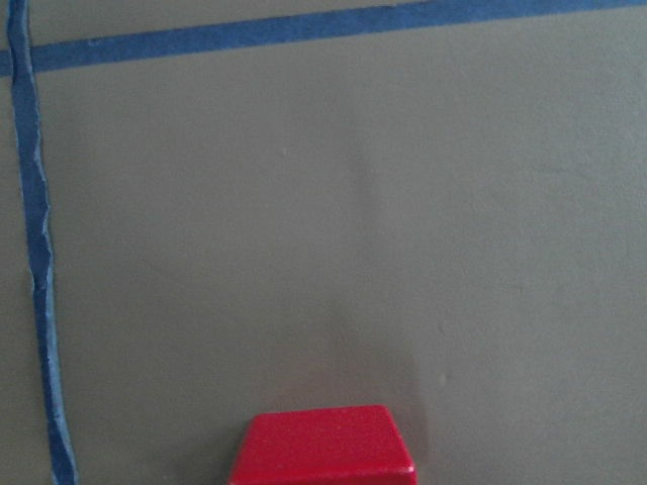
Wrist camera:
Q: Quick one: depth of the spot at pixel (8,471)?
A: 17.2 centimeters
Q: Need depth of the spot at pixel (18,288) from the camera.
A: 17.3 centimeters
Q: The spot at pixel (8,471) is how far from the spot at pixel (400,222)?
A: 17.2 centimeters
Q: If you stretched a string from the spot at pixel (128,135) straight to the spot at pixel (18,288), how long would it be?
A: 6.9 centimeters
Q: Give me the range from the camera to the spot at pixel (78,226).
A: 17.4 centimeters
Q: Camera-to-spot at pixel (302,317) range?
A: 17.5 centimeters
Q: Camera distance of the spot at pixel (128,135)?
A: 17.5 centimeters
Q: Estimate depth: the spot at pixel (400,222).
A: 17.7 centimeters
